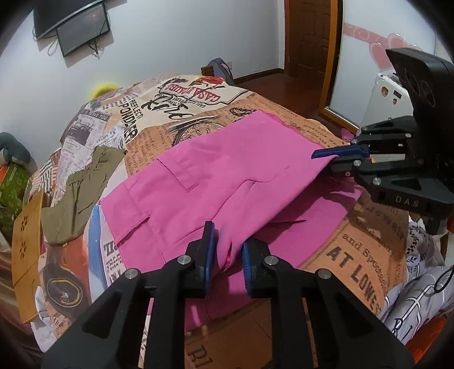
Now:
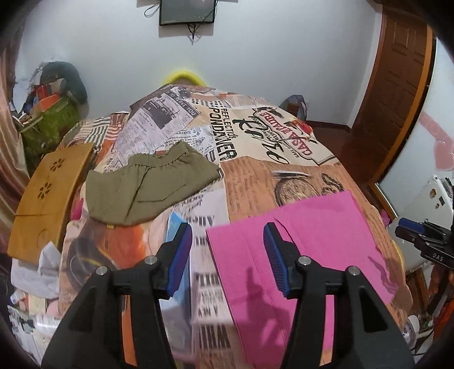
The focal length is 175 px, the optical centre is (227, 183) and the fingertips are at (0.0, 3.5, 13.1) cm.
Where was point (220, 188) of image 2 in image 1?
[121, 165]
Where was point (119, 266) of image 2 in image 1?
[76, 273]
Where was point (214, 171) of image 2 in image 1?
[121, 155]
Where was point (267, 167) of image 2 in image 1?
[163, 127]
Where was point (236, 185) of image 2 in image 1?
[134, 155]
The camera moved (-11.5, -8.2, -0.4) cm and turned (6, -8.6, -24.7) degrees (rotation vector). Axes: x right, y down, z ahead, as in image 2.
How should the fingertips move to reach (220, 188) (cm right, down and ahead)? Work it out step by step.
Same point in image 1: (121, 165)
Lens distortion: too large to triangulate
Estimated depth ≈ 31.0 cm
Right of the camera = (x − centre x) × depth / focal length = (220 − 227) × 31.0 / 175 = -1.2 cm
Down from the camera = (y − centre y) × depth / focal length = (188 − 183) × 31.0 / 175 = 0.9 cm
Offset = (right, down, depth) − fingertips = (-1.2, 0.9, 31.0) − (0.0, 3.5, 13.1) = (-1.2, -2.6, 17.9) cm
Between the fingers? no
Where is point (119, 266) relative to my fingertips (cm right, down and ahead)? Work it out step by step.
Same point in image 1: (76, 273)
Lens distortion: too large to triangulate
Estimated depth ≈ 23.6 cm
Right of the camera ≈ -18.8 cm
Down from the camera ≈ 14.6 cm
Offset = (right, down, depth) − fingertips = (-18.8, 14.6, 23.6) − (0.0, 3.5, 13.1) = (-18.8, 11.1, 10.5) cm
Between the fingers? no
